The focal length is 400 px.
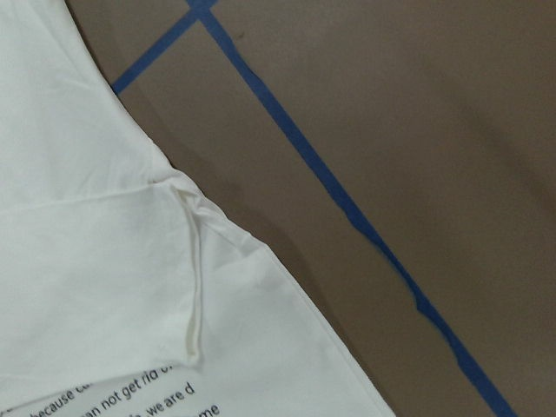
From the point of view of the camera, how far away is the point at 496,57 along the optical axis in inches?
9.42

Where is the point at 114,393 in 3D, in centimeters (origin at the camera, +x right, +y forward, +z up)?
(-12.4, 30.1, -14.0)

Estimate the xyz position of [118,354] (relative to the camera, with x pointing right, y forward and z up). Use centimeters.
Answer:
(-11.9, 29.6, -10.9)

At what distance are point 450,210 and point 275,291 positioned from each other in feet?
0.398

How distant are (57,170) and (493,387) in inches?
13.27

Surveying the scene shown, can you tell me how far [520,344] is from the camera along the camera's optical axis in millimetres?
234

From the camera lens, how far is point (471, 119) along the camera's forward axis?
243mm

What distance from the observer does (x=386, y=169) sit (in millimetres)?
255

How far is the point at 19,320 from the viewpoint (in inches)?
12.71

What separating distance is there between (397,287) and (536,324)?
0.261 feet

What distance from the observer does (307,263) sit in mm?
267

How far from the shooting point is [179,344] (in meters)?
0.282

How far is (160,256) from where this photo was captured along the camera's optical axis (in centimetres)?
28.8

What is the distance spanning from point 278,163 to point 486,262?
143 millimetres

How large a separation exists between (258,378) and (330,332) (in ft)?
0.195

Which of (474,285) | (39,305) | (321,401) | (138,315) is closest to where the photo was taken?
(474,285)

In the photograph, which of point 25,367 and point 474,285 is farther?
point 25,367

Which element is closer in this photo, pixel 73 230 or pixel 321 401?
pixel 321 401

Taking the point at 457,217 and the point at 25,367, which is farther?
the point at 25,367

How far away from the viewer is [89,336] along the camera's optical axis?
0.304 meters

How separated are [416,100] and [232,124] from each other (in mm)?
123

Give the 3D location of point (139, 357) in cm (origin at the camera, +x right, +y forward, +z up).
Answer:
(-10.1, 29.1, -10.9)

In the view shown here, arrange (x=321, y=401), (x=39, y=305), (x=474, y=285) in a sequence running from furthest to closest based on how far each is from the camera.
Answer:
1. (x=39, y=305)
2. (x=321, y=401)
3. (x=474, y=285)
